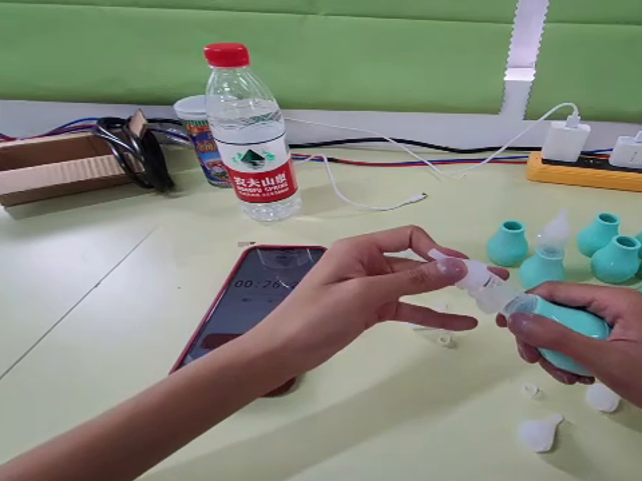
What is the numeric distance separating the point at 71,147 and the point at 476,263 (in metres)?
0.584

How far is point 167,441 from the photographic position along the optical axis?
0.708 feet

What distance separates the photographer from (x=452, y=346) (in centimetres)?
31.3

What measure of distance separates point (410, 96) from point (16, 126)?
1.861 feet

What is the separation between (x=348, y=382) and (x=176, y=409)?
0.132 metres

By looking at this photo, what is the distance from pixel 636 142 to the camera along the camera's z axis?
419mm

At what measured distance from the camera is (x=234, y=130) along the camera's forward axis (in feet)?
1.285

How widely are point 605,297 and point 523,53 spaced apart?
45.0 cm

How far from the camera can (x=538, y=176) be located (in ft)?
1.571

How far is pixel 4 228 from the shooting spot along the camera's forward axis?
524 mm

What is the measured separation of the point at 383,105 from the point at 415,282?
44.7cm

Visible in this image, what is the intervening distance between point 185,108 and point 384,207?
0.829 feet

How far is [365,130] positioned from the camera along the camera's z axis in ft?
1.857

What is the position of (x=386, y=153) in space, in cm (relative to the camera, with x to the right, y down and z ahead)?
(9.0, -15.8, 56.7)

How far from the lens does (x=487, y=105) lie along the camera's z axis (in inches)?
19.91

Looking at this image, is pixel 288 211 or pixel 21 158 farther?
pixel 21 158

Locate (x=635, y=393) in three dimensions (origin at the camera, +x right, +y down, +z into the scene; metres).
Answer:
(0.129, 0.085, 0.162)

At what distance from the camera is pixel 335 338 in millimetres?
191

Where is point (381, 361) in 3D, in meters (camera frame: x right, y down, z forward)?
(0.045, 0.112, 0.314)
